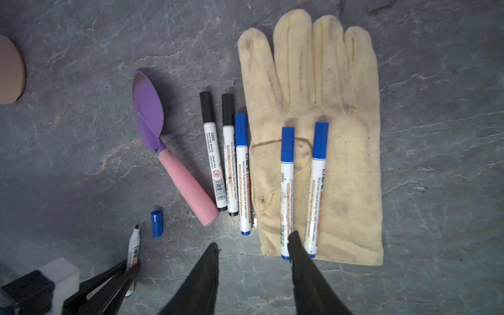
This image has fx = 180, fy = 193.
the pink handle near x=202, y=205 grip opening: 2.2 cm.
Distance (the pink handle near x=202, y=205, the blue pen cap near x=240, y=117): 10.8 cm.
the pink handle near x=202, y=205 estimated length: 10.0 cm.
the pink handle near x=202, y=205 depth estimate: 21.2 cm.
